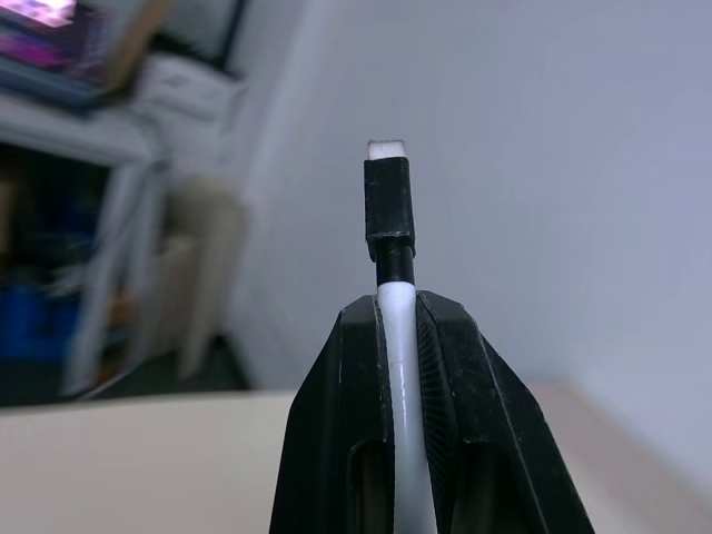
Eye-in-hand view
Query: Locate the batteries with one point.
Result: Batteries not visible.
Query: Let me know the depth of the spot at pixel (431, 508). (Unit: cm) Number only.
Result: 7.3
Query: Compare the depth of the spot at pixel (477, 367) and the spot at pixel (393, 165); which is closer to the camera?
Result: spot at pixel (477, 367)
